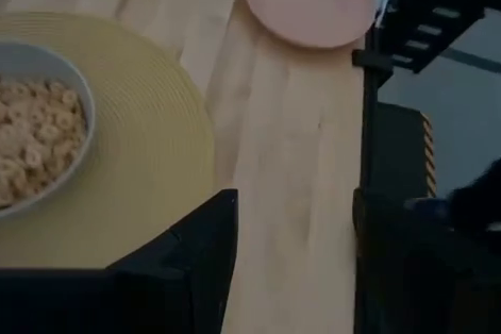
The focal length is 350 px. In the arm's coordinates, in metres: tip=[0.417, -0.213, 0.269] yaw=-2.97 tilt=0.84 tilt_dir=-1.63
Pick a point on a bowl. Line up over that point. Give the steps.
Bowl: pixel (13, 57)
Spot straight below the gripper: (215, 281)
Gap right in the picture ≈ -0.211 m
Gap up in the picture ≈ 0.188 m
Picture right, in the arm's axes = (cos(yaw), sin(yaw)) = (cos(-2.97), sin(-2.97)) = (-0.985, -0.171)
Picture up, in the arm's axes = (-sin(yaw), cos(yaw)) = (0.171, -0.985)
Move = gap right * picture right + gap up * picture up = -0.211 * (-0.985, -0.171) + 0.188 * (0.171, -0.985) = (0.240, -0.149) m
New position = tip + move = (0.417, -0.213) + (0.240, -0.149) = (0.657, -0.362) m
Distance to move = sqrt(0.240^2 + (-0.149)^2) = 0.282 m
Lined up already (within 0.02 m)? 0.282 >= 0.02, so no
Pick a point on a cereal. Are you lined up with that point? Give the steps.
Cereal: pixel (5, 140)
Spot straight below the gripper: (215, 281)
Gap right in the picture ≈ -0.193 m
Gap up in the picture ≈ 0.103 m
Picture right, in the arm's axes = (cos(yaw), sin(yaw)) = (cos(-2.97), sin(-2.97)) = (-0.985, -0.171)
Picture up, in the arm's axes = (-sin(yaw), cos(yaw)) = (0.171, -0.985)
Move = gap right * picture right + gap up * picture up = -0.193 * (-0.985, -0.171) + 0.103 * (0.171, -0.985) = (0.208, -0.068) m
New position = tip + move = (0.417, -0.213) + (0.208, -0.068) = (0.625, -0.281) m
Distance to move = sqrt(0.208^2 + (-0.068)^2) = 0.219 m
Lined up (within 0.02 m)? 0.219 >= 0.02, so no
